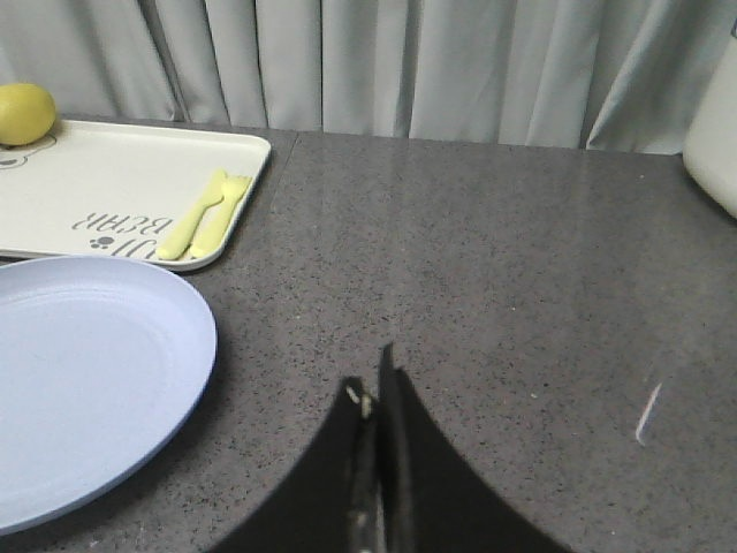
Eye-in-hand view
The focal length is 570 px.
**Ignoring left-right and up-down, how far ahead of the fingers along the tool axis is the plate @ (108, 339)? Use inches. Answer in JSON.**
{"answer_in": 10.3}

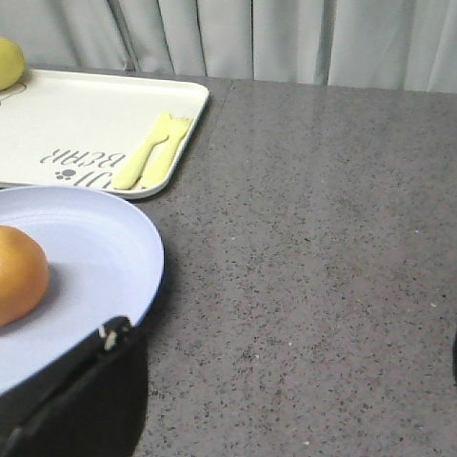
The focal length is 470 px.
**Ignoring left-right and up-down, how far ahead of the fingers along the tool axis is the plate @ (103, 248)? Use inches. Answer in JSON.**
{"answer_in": 10.6}

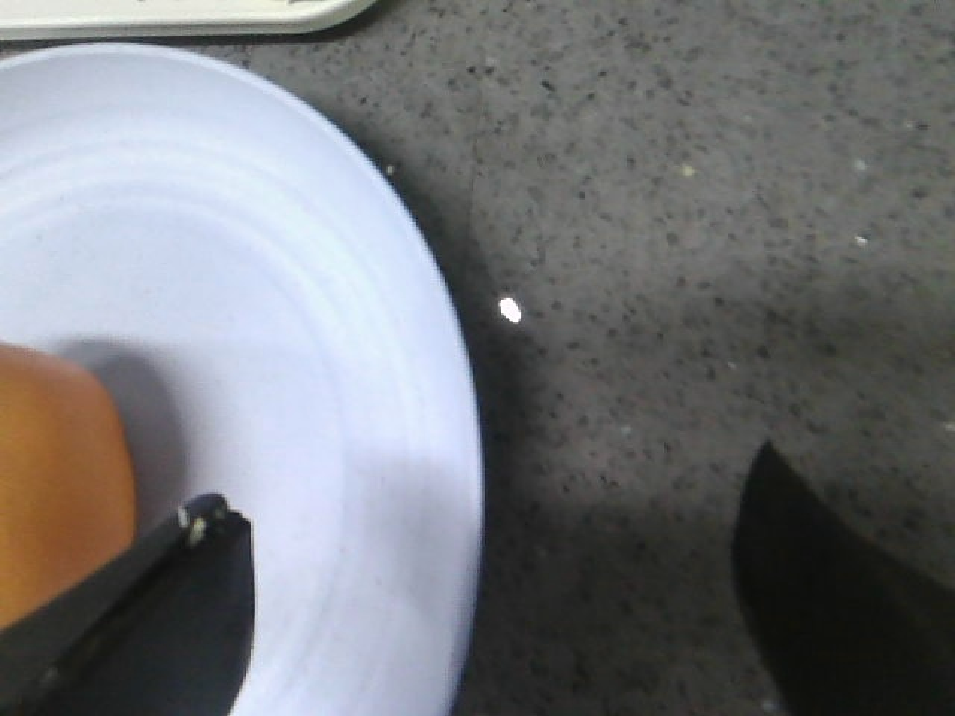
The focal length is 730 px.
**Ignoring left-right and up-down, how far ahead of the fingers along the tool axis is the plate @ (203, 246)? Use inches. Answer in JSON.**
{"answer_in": 3.8}

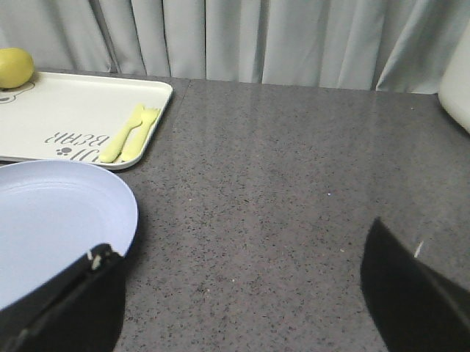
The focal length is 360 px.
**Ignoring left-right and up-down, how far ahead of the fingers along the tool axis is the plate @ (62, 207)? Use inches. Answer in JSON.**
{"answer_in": 10.5}

